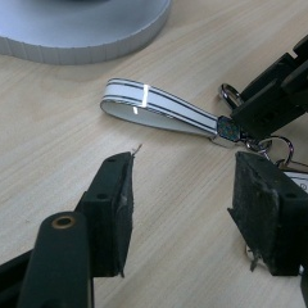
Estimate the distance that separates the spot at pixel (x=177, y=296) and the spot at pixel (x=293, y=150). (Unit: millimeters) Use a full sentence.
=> Measured in 3D, the distance from the spot at pixel (x=177, y=296) to the spot at pixel (x=293, y=150) is 118 millimeters.
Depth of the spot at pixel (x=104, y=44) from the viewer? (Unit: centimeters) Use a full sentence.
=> In camera coordinates, the spot at pixel (x=104, y=44) has a depth of 18.1 centimeters.
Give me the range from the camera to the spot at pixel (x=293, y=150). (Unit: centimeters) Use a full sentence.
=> The distance from the camera to the spot at pixel (x=293, y=150) is 18.3 centimeters.
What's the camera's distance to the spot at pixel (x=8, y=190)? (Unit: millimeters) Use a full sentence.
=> The range from the camera to the spot at pixel (x=8, y=190) is 148 millimeters.
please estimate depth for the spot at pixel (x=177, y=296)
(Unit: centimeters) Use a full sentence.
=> Seen from the camera, the spot at pixel (x=177, y=296) lies at a depth of 13.9 centimeters.
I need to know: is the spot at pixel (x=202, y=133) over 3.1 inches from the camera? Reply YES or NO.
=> YES
